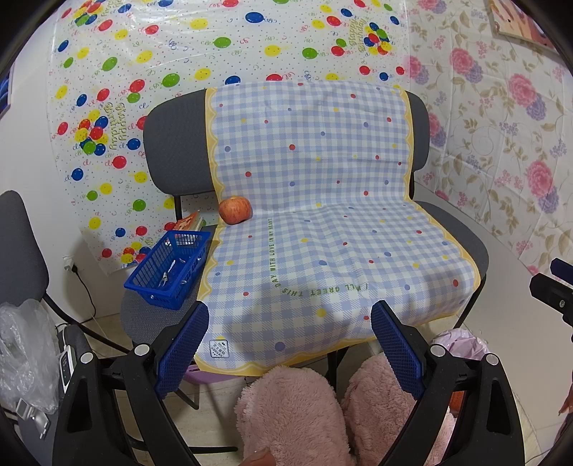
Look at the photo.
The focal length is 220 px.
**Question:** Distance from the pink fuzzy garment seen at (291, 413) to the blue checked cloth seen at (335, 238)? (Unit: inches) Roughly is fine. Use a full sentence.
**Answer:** The blue checked cloth seen at (335, 238) and the pink fuzzy garment seen at (291, 413) sit about 13in from each other.

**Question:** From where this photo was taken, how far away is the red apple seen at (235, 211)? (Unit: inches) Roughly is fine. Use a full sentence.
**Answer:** The camera sees the red apple seen at (235, 211) at a depth of 21in.

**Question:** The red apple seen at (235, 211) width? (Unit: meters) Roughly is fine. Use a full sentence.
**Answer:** Edge to edge, the red apple seen at (235, 211) spans 0.08m.

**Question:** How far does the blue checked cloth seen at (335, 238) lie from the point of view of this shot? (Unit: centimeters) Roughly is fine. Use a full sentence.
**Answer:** Along the camera's viewing axis, the blue checked cloth seen at (335, 238) is 45cm out.

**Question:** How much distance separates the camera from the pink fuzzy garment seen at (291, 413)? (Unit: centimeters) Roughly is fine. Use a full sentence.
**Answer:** In camera coordinates, the pink fuzzy garment seen at (291, 413) has a depth of 23cm.

